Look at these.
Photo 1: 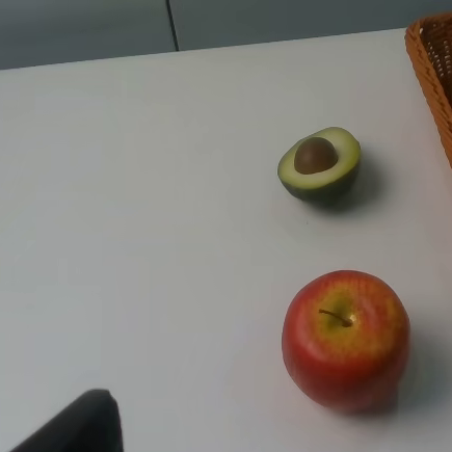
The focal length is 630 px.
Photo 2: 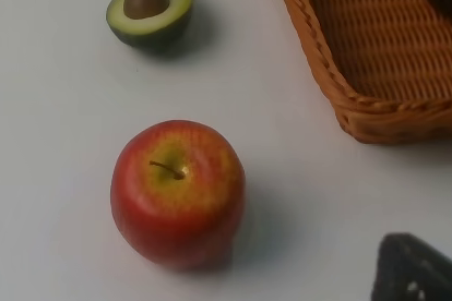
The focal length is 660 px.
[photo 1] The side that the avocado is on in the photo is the right.
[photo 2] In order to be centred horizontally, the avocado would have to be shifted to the right.
